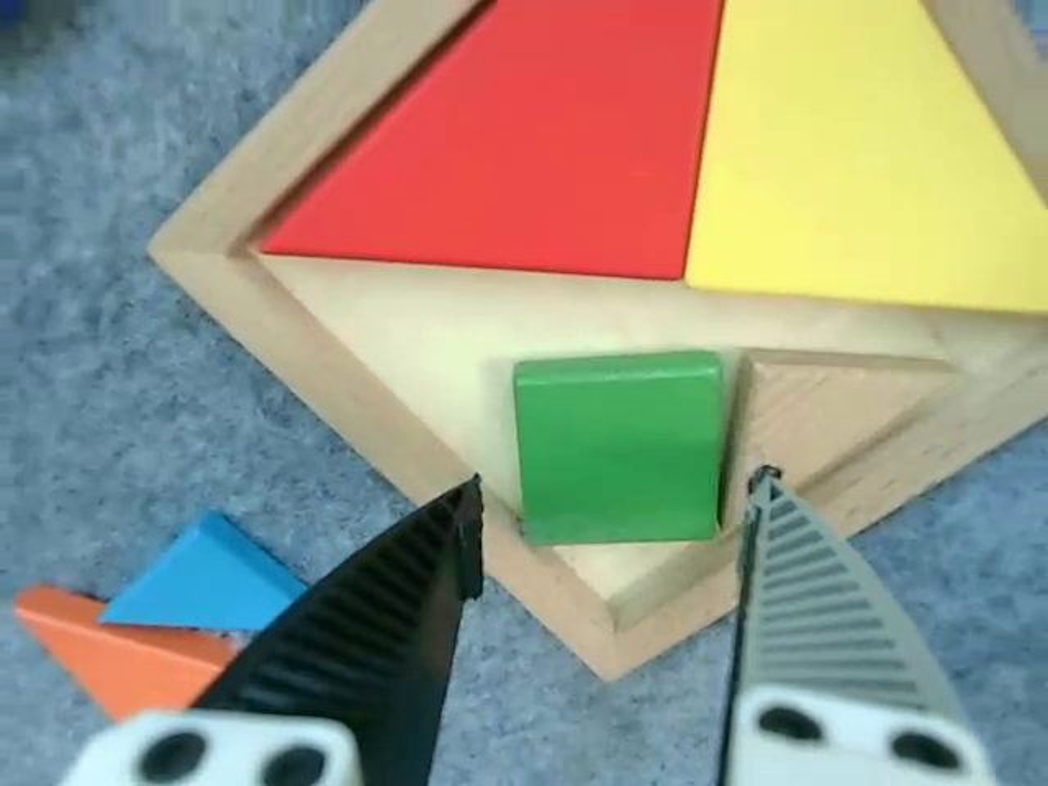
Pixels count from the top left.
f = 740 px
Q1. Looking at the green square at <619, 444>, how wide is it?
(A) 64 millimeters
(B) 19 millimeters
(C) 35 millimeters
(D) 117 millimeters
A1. (C) 35 millimeters

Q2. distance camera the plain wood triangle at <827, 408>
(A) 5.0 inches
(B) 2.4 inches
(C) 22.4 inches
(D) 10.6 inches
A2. (A) 5.0 inches

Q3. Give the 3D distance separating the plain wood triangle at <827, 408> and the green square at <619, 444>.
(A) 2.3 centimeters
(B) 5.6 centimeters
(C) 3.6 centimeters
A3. (C) 3.6 centimeters

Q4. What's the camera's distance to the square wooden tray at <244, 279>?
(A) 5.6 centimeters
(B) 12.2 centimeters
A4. (B) 12.2 centimeters

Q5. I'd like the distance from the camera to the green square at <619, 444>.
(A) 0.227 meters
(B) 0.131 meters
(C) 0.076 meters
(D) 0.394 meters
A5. (B) 0.131 meters

